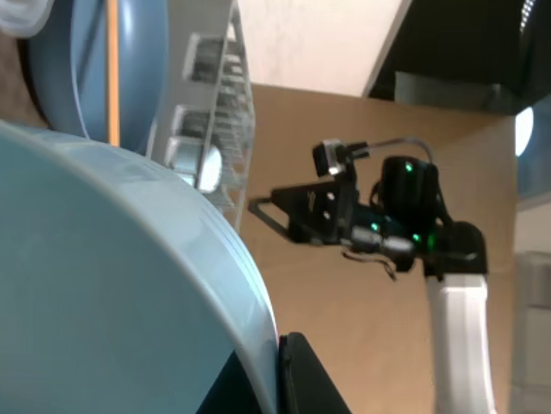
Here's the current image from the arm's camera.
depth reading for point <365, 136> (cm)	116
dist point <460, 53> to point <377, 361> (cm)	75
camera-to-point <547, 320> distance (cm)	265
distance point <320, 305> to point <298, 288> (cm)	7
